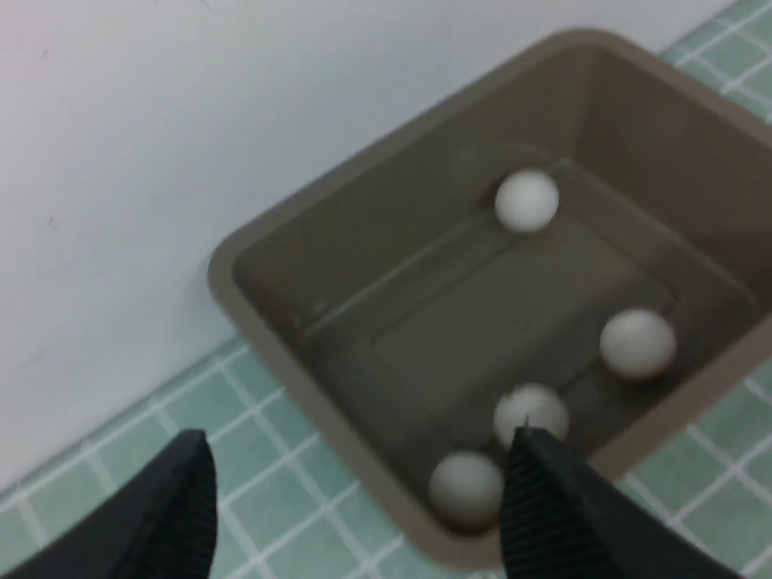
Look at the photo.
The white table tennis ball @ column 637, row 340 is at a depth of 16.8 inches.
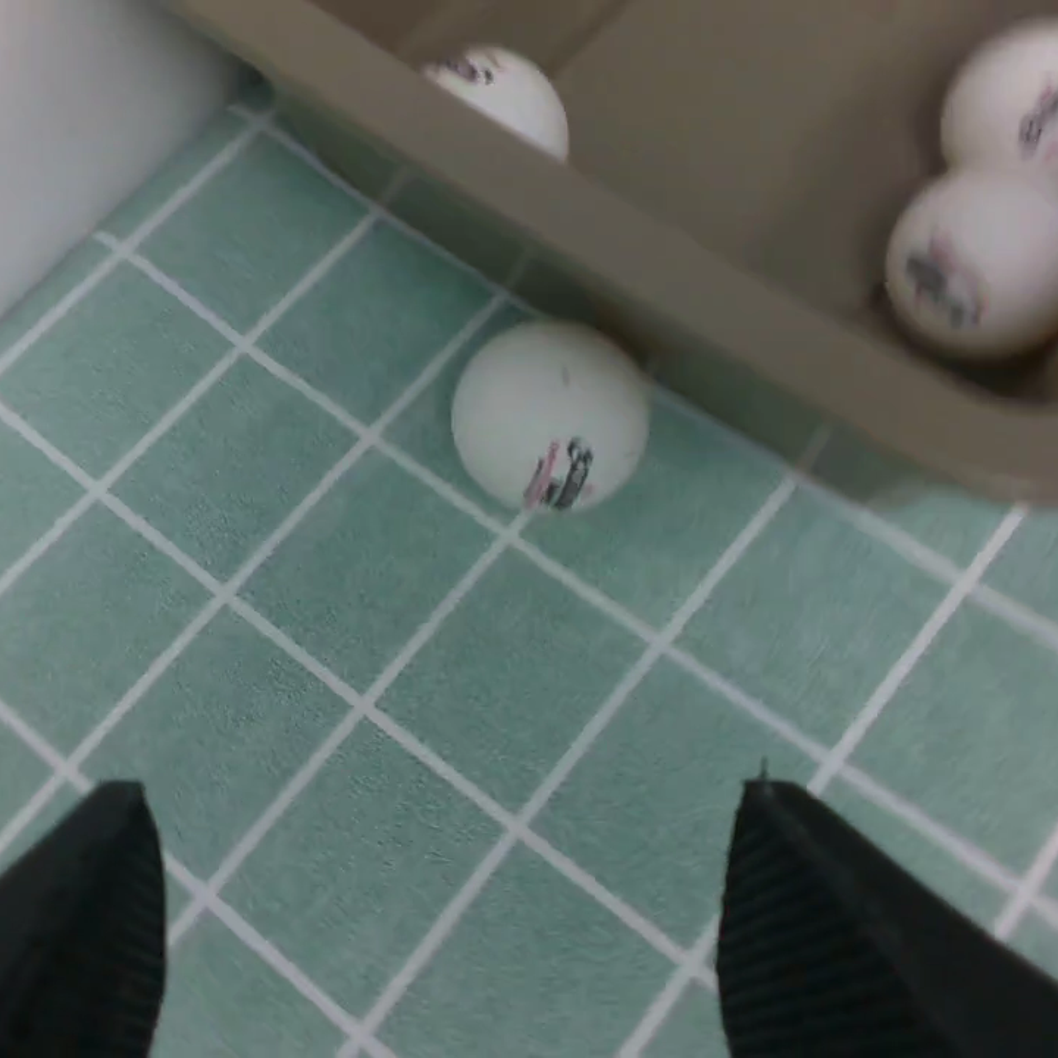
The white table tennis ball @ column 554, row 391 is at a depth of 11.2 inches.
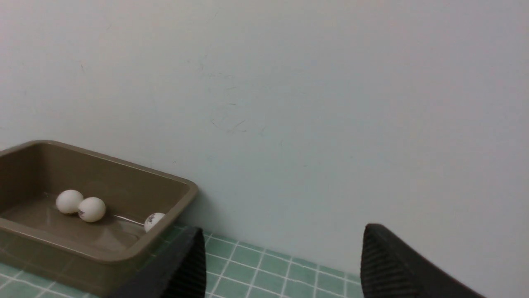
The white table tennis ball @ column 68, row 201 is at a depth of 23.6 inches.
